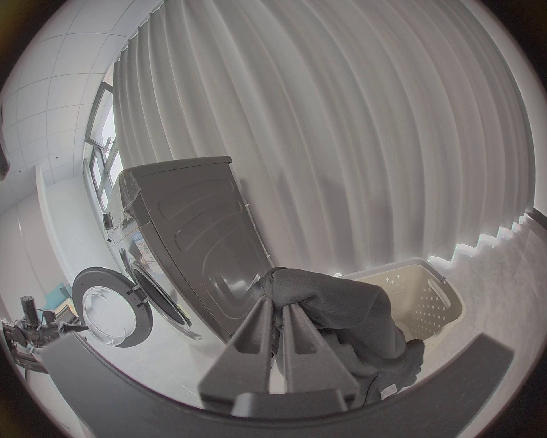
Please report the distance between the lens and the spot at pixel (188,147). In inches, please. Its depth is about 28.4 inches.
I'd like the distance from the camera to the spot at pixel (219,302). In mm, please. About 355 millimetres from the camera.
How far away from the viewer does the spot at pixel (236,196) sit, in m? It's 0.535 metres away.
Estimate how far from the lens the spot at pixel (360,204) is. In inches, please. Looks like 23.7 inches.
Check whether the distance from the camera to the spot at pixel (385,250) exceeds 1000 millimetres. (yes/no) no
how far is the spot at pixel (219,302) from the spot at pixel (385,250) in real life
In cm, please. roughly 75.8 centimetres
